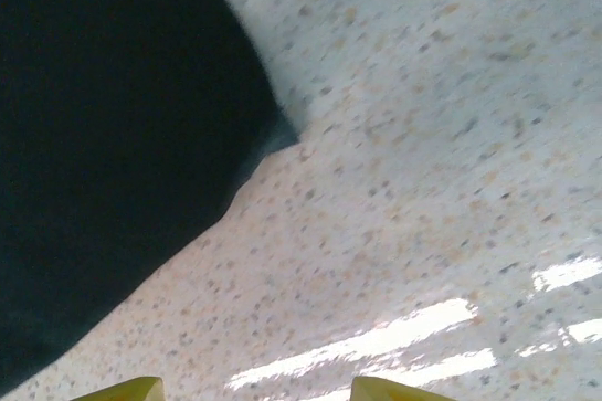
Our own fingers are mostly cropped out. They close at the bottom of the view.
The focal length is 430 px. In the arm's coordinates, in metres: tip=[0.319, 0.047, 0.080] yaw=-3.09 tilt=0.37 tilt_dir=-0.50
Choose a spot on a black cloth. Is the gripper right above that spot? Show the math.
Black cloth: pixel (39, 156)
Going straight down, the gripper lands at: (316, 283)
Offset right in the picture ≈ -0.118 m
Offset up in the picture ≈ 0.044 m
Picture right, in the arm's axes = (cos(yaw), sin(yaw)) = (cos(-3.09), sin(-3.09)) = (-0.999, -0.052)
Picture up, in the arm's axes = (-sin(yaw), cos(yaw)) = (0.052, -0.999)
Move = offset right × picture right + offset up × picture up = -0.118 × (-0.999, -0.052) + 0.044 × (0.052, -0.999) = (0.120, -0.038) m
New position = tip + move = (0.319, 0.047) + (0.120, -0.038) = (0.439, 0.009) m
Length of the move = √(0.120² + (-0.038)²) = 0.126 m
Lined up (within 0.02 m)? 0.126 ≥ 0.02, so no
